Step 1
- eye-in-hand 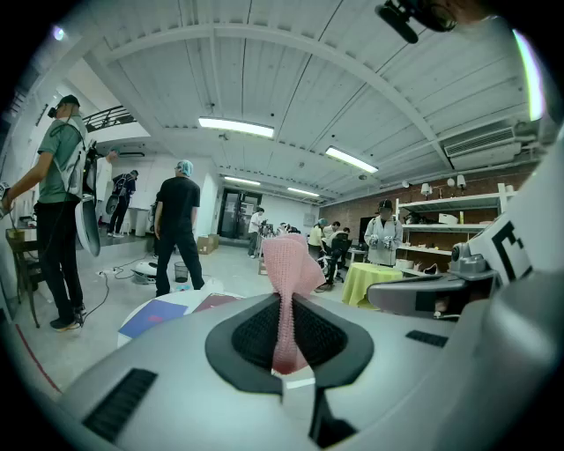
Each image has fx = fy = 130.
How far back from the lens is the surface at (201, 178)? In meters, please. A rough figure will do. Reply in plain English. The surface at (201, 178) sits 3.3 metres from the camera.
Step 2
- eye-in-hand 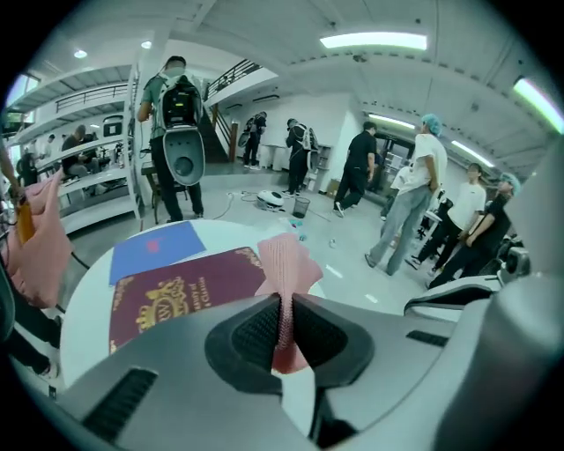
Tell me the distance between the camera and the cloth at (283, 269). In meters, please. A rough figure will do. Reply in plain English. The cloth at (283, 269) has a depth from the camera of 0.1 metres.
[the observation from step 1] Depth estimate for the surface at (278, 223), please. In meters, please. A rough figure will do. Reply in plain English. The estimated depth of the surface at (278, 223) from the camera is 5.6 metres.
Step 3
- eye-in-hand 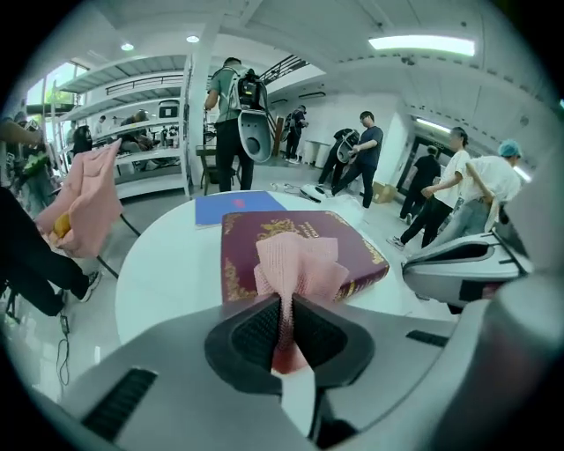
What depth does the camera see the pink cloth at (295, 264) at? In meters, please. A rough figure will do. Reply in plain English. From the lens, the pink cloth at (295, 264) is about 0.1 metres away.
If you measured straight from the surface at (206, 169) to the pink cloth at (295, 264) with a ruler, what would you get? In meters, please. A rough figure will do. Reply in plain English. From the surface at (206, 169) to the pink cloth at (295, 264) it is 1.8 metres.
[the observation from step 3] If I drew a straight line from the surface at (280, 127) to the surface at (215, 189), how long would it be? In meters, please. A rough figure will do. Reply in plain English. The distance separating the surface at (280, 127) and the surface at (215, 189) is roughly 3.4 metres.
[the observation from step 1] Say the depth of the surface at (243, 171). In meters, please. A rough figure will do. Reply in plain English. The image puts the surface at (243, 171) at a depth of 4.3 metres.
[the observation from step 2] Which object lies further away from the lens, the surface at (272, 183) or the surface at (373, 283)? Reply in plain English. Of the pair the surface at (272, 183) and the surface at (373, 283), the one farther out is the surface at (272, 183).
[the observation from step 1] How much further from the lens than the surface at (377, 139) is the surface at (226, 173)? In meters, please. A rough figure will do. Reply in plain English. The range offset of the surface at (226, 173) beyond the surface at (377, 139) is 2.3 metres.
